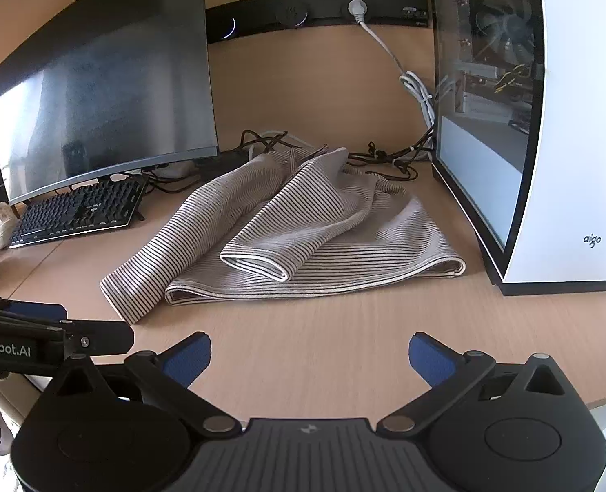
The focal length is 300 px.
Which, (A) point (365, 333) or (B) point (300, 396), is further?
(A) point (365, 333)

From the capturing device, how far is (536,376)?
64 millimetres

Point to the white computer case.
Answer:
(574,149)

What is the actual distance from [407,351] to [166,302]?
0.898 feet

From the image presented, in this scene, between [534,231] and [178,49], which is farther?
[178,49]

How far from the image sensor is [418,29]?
43.7 centimetres

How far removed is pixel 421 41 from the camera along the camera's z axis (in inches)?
17.76

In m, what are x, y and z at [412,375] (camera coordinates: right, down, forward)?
(0.096, 0.113, 0.239)

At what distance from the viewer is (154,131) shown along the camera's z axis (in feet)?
1.416

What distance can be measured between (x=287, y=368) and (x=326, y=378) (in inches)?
1.41

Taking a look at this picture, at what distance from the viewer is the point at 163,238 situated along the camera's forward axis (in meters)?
0.344

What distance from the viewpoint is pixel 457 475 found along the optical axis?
0.036 meters

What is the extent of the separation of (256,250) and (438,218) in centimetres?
29.6

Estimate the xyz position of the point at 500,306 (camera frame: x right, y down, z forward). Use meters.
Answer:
(0.223, 0.066, 0.290)

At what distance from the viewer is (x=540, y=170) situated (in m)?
0.198

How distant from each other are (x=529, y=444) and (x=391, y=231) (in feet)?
1.165

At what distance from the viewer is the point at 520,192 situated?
0.750ft

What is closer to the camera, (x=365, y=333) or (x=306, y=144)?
(x=365, y=333)
